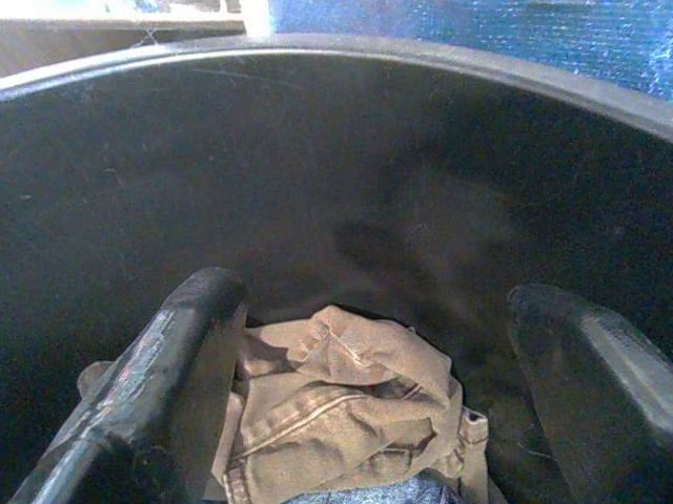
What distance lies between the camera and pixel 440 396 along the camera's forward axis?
0.680 feet

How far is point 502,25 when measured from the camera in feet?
0.688

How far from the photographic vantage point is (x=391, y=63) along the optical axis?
0.421 feet

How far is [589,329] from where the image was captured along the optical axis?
0.071 m

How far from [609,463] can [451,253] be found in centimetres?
11.7

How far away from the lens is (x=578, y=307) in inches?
3.05

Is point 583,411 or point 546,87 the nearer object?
point 583,411

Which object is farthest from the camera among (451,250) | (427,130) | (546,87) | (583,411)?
(451,250)

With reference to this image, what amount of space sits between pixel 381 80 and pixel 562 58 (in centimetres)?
12.9

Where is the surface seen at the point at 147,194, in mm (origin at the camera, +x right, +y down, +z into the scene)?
(-82, -25, 182)

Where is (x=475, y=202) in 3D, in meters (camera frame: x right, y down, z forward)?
(0.047, -0.018, 0.151)

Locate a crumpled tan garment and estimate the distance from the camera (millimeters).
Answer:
(348,387), 214 millimeters

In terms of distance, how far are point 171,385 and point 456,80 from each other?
10.8cm

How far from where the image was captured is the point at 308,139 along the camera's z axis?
0.525 ft

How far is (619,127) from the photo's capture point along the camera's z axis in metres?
0.102

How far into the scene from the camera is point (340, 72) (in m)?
0.136

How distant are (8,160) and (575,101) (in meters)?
0.192

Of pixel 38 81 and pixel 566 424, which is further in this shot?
pixel 38 81
